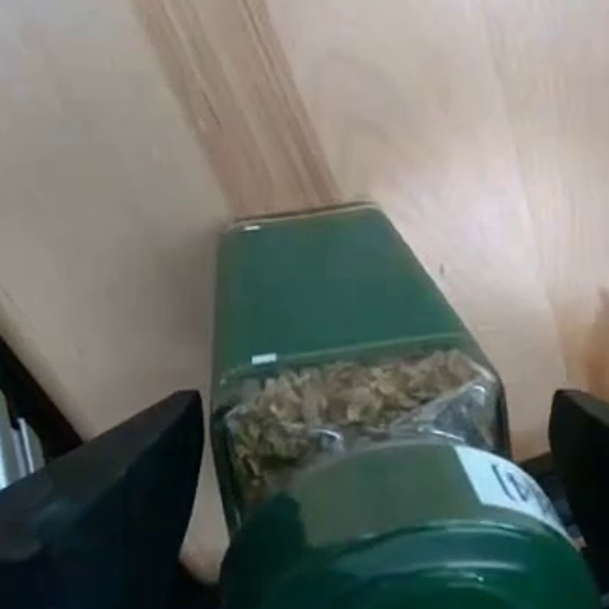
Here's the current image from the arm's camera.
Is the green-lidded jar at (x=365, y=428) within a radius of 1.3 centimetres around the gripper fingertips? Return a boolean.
false
